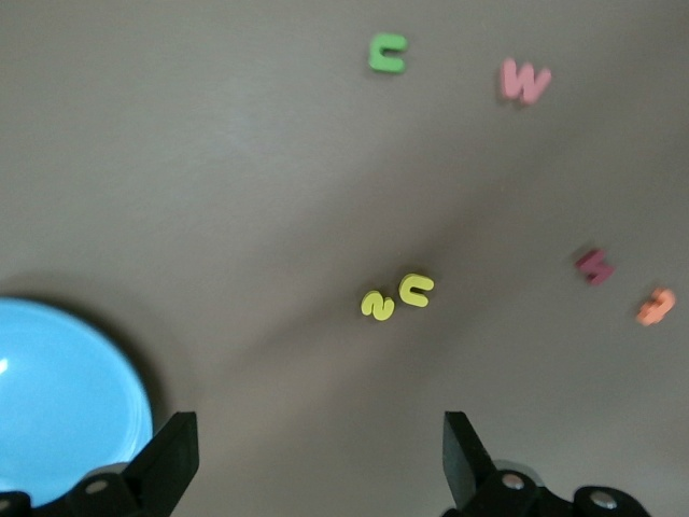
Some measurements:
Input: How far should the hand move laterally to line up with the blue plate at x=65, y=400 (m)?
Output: left: 0.213
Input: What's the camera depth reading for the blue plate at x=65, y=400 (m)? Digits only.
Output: 0.327
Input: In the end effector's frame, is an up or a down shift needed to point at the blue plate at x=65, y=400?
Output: down
